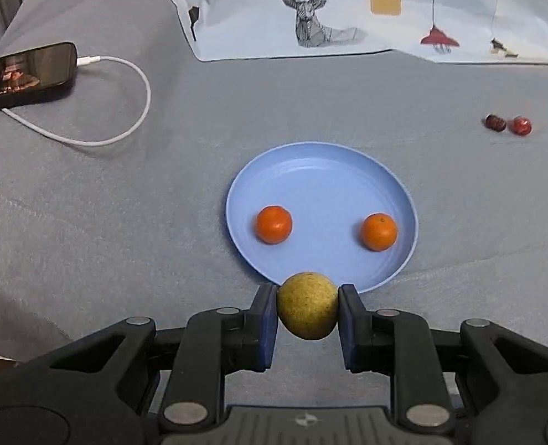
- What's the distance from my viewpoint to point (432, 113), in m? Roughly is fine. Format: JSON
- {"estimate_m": 0.56}
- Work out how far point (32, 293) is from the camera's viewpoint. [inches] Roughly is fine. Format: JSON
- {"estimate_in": 9}
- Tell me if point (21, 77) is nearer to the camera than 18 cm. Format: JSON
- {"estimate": false}
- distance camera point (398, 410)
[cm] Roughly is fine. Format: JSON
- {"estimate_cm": 6}
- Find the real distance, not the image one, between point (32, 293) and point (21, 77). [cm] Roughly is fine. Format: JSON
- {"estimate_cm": 19}
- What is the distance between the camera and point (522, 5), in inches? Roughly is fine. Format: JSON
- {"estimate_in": 25}
